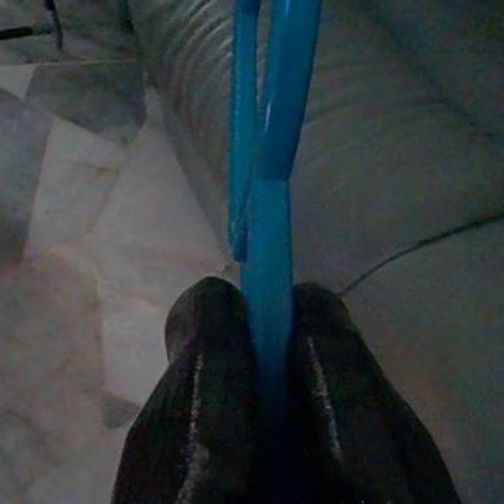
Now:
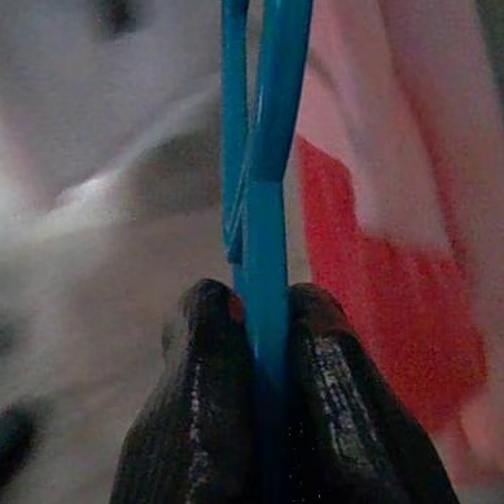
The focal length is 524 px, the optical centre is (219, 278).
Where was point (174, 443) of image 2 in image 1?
on the gripper
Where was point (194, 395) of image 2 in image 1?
on the gripper
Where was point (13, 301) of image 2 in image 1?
out of view
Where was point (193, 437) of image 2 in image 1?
on the gripper
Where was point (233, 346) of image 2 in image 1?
on the gripper
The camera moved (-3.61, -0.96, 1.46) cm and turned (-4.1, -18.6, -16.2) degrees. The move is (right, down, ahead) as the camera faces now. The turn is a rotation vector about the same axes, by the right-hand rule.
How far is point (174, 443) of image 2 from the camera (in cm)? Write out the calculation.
In image 1: it moves with the camera, so can't triangulate
Depth ≈ 5.8 cm
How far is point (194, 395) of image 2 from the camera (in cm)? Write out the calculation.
In image 1: it moves with the camera, so can't triangulate
Depth ≈ 6.2 cm
